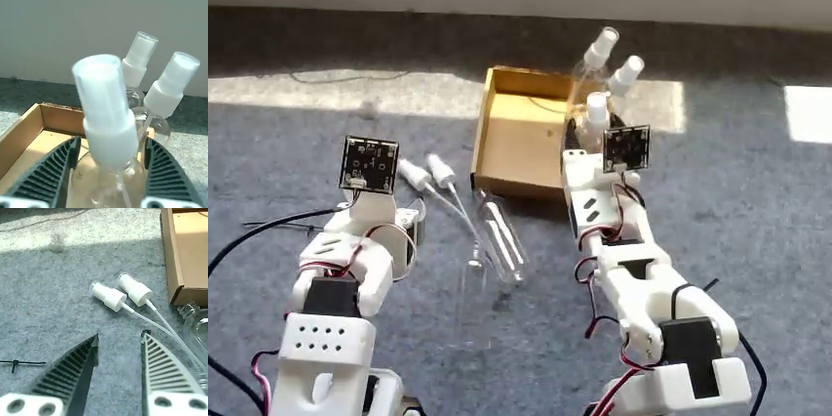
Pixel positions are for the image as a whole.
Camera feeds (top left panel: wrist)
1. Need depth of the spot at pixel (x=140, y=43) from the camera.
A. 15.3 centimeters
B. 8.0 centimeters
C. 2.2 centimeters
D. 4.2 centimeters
A. 15.3 centimeters
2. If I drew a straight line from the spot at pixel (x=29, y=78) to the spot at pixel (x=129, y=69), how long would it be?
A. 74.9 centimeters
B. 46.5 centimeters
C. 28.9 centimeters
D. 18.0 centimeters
C. 28.9 centimeters
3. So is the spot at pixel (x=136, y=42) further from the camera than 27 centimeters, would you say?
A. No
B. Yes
A. No
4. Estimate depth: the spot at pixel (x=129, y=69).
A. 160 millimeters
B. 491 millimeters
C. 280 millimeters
A. 160 millimeters
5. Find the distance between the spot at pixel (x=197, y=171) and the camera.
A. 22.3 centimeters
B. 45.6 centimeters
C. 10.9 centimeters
A. 22.3 centimeters
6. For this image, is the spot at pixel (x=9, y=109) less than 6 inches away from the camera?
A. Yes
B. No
B. No
